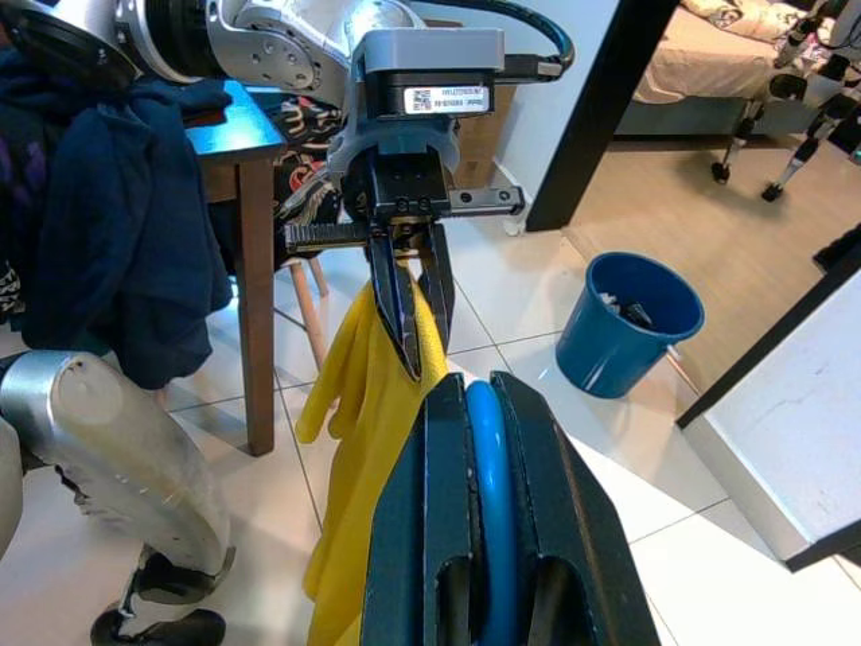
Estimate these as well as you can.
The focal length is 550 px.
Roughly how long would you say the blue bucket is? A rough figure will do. around 35 cm
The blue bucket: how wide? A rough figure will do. around 23 cm
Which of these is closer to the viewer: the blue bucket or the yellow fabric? the yellow fabric
